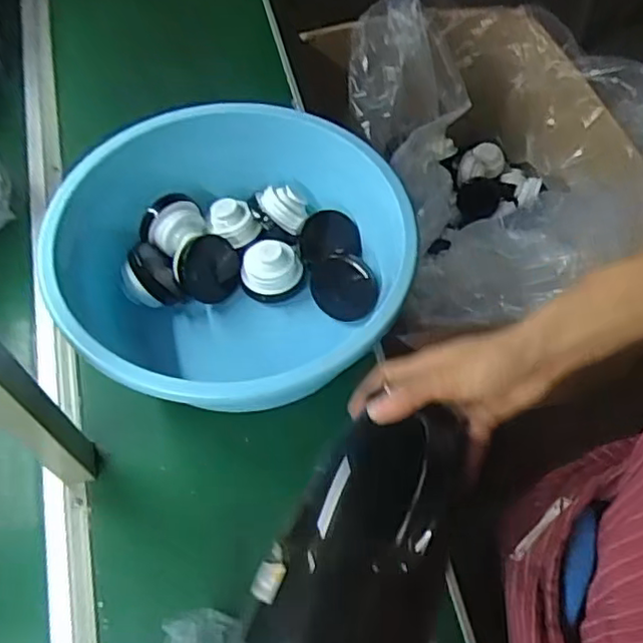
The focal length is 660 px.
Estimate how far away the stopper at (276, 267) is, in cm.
77.8
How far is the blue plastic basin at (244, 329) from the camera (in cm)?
73.0
